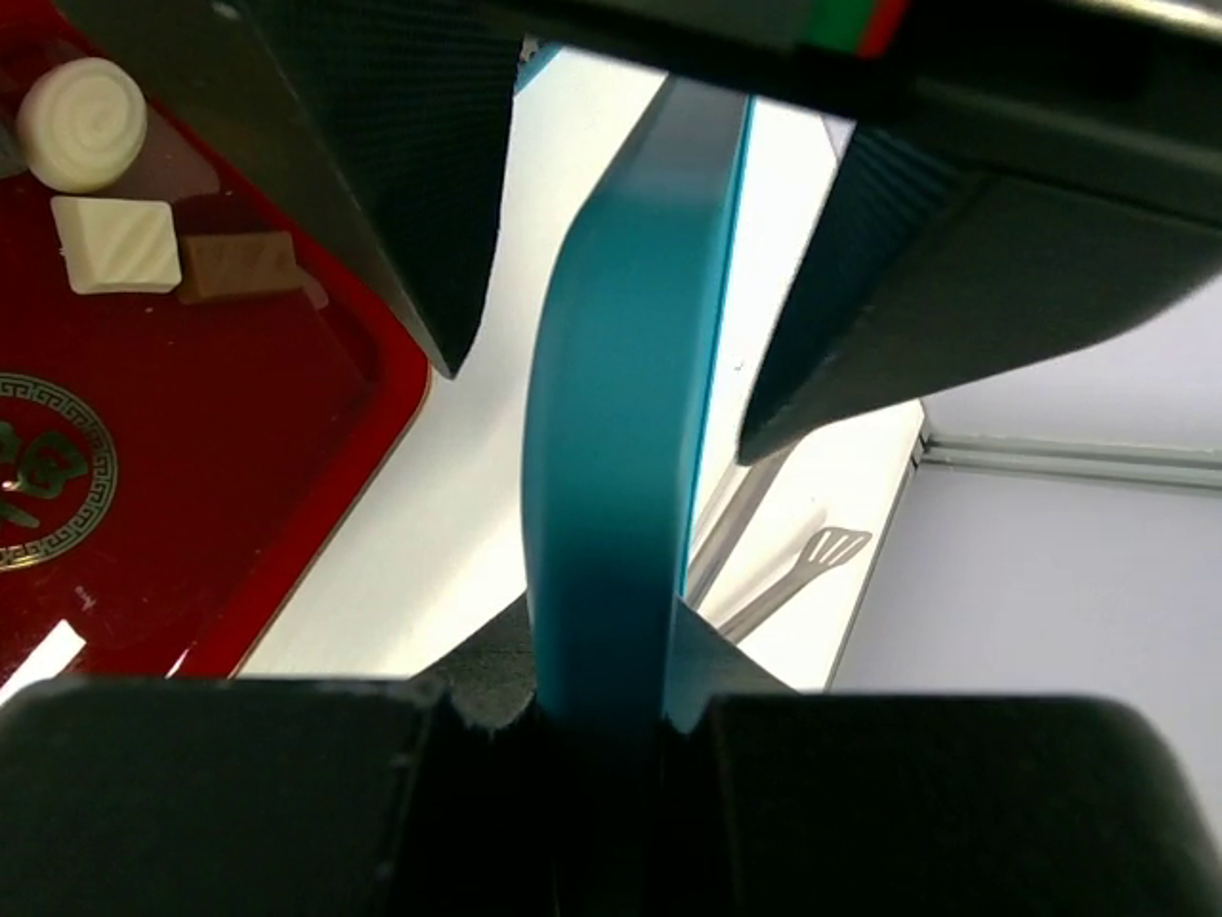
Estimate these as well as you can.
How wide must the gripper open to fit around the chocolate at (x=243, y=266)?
0.7 inches
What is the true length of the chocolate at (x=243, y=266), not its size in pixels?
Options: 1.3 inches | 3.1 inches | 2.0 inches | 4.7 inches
1.3 inches
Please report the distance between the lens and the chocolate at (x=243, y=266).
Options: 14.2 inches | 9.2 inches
9.2 inches
